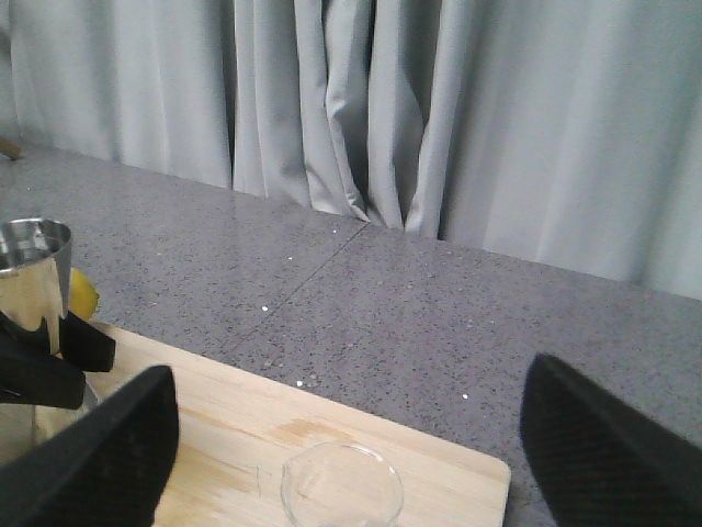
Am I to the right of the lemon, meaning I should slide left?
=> Yes.
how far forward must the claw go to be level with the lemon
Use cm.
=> 23.8 cm.
